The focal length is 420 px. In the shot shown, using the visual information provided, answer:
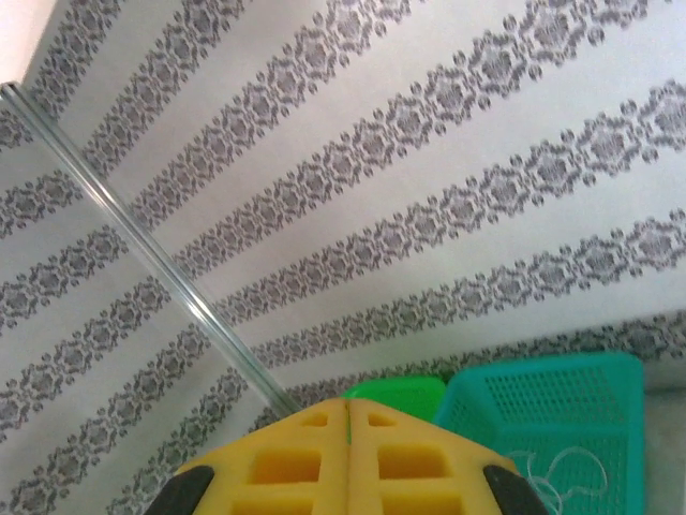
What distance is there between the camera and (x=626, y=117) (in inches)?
16.78

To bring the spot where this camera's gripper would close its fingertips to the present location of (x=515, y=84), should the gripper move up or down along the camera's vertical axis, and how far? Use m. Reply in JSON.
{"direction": "up", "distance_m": 0.229}

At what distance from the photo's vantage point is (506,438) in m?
0.63

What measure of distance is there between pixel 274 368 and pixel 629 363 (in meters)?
0.71

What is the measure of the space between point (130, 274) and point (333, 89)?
0.59m

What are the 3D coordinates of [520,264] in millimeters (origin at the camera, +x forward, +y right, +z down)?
(568, 239, 3)

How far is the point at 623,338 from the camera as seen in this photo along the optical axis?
22.03 inches

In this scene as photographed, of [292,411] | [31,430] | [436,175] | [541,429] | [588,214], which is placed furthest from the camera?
[292,411]

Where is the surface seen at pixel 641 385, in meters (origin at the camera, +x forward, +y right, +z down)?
(0.460, 0.329, 0.136)

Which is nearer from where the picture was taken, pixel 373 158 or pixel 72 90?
pixel 373 158

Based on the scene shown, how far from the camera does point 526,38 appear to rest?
0.43 m

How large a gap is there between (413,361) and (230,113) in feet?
1.70

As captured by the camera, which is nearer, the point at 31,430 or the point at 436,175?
the point at 436,175

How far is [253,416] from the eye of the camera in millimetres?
973

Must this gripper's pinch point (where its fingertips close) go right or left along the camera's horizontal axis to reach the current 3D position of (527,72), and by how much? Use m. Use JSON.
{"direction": "right", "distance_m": 0.196}

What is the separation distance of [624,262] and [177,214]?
2.438 feet

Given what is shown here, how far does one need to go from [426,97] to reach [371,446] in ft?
1.65

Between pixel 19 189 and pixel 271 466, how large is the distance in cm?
92.4

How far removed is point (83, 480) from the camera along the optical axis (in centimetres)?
71.0

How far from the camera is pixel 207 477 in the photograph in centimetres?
6.1

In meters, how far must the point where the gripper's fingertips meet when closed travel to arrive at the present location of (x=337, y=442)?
0.02

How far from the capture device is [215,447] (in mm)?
890

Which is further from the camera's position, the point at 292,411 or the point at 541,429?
the point at 292,411

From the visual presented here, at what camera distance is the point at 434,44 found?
0.47 m

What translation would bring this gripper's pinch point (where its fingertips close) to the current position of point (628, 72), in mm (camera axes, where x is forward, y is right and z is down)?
(313, 277, -220)

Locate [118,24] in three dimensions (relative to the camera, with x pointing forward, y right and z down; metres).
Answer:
(0.637, -0.344, -0.363)

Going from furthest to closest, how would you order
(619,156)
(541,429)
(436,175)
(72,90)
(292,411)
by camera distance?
1. (292,411)
2. (72,90)
3. (541,429)
4. (436,175)
5. (619,156)
